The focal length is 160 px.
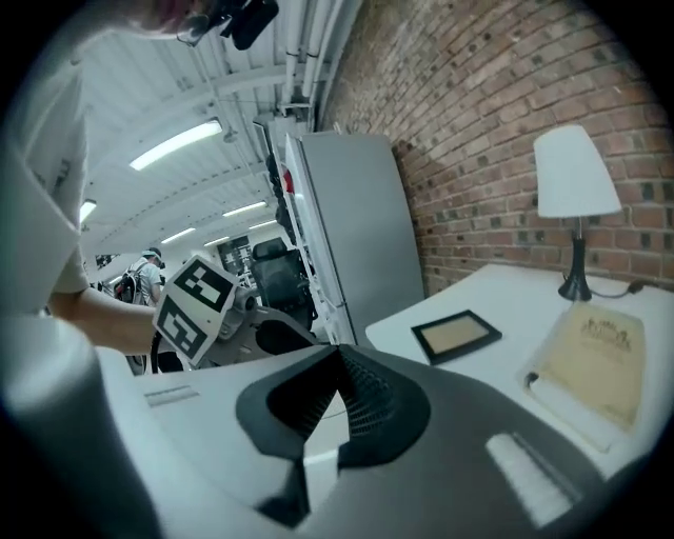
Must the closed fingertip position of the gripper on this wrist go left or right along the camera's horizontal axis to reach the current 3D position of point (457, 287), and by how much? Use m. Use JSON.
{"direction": "right", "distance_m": 0.384}

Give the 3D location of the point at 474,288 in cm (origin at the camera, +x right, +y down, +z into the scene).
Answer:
(40.6, 6.3, 39.3)

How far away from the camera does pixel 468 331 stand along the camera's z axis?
245 mm

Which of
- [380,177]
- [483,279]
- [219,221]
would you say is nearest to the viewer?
[483,279]

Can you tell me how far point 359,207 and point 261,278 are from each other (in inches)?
47.90

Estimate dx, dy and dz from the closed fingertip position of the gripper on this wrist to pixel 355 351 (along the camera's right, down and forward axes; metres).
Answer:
(0.017, 0.001, -0.010)

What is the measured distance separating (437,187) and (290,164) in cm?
74.4

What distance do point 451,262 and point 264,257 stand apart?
1.506m

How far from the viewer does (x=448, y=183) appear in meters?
0.581

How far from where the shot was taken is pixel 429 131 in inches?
21.14

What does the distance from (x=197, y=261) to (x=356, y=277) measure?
65.7cm

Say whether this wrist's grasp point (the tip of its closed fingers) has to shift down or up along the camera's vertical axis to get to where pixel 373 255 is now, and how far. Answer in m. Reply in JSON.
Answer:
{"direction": "up", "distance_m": 0.116}

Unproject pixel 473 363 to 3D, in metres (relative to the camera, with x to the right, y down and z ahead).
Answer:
(0.213, 0.152, 0.185)

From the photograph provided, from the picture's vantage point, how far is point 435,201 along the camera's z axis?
27.07 inches

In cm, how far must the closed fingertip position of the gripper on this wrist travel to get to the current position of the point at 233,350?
10.6

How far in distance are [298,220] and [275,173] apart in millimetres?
466

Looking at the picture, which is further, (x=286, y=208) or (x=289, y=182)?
(x=286, y=208)

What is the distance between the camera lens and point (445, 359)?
21.5cm

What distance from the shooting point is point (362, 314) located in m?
0.776

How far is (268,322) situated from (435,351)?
0.275 metres

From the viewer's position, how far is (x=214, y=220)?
3.650m

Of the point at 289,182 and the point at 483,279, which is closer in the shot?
the point at 483,279

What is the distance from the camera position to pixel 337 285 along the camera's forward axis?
72.7 cm

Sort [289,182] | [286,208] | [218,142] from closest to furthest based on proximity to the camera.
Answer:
[289,182], [286,208], [218,142]

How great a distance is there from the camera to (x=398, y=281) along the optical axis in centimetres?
81.7

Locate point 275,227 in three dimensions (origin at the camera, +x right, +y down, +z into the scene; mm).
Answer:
(-1900, -1194, 4433)

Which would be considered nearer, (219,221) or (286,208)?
(286,208)
